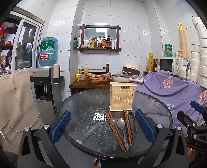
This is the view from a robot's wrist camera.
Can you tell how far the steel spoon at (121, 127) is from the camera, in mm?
307 millimetres
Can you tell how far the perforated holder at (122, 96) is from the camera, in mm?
420 millimetres
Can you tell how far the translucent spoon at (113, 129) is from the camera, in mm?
291 millimetres
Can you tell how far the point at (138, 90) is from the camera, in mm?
971 millimetres
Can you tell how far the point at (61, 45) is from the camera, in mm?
925 millimetres
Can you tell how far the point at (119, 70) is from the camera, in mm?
1445 millimetres
